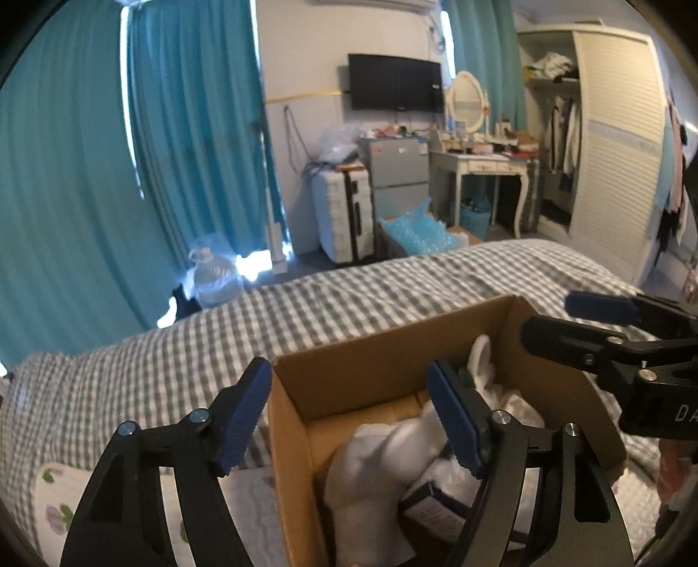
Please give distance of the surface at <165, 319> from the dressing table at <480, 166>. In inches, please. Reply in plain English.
The distance of the surface at <165, 319> from the dressing table at <480, 166> is about 89.4 in.
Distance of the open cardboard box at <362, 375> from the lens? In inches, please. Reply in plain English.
The camera is separated from the open cardboard box at <362, 375> by 8.2 in.
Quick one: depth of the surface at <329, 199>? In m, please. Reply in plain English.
Seen from the camera, the surface at <329, 199> lies at a depth of 1.435 m.
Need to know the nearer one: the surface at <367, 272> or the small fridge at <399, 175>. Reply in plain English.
In this photo, of the surface at <367, 272> and the small fridge at <399, 175>, the one closer to the camera is the surface at <367, 272>.
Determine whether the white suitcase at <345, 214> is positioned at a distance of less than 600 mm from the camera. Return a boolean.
false
